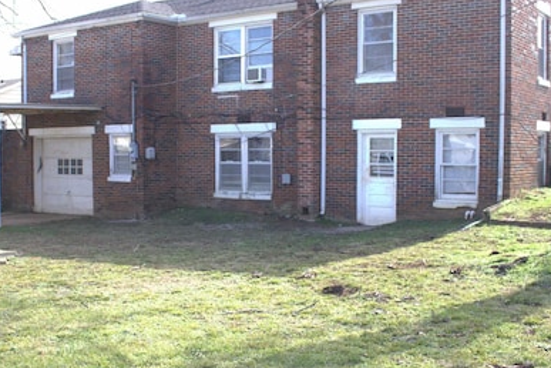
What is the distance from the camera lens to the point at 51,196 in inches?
832

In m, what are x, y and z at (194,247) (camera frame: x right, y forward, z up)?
(-1.44, 13.23, -1.12)

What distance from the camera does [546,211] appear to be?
14.1 metres

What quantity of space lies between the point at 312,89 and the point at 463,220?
450cm

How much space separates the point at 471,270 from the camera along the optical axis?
9.92 m

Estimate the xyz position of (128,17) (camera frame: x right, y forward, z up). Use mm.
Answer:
(-3611, 18508, 4080)

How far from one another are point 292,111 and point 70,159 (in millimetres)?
6922

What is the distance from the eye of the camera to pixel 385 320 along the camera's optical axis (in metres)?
7.34

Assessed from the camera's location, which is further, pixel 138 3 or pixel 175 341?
pixel 138 3

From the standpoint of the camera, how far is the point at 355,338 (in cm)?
665

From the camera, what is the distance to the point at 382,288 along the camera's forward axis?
894 cm

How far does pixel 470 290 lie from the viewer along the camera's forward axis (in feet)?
28.5

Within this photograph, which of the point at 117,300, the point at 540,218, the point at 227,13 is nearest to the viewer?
the point at 117,300

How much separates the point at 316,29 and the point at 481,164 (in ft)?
15.7

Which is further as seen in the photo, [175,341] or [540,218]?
[540,218]

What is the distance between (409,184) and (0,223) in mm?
9887

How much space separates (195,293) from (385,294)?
2205 millimetres

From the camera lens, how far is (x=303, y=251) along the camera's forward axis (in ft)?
40.5

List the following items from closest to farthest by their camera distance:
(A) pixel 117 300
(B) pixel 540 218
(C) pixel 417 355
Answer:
(C) pixel 417 355, (A) pixel 117 300, (B) pixel 540 218

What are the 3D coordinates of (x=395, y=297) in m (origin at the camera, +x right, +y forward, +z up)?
(1.33, 8.42, -1.26)

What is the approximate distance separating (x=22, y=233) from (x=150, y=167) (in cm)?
386

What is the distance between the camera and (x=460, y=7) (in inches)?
606
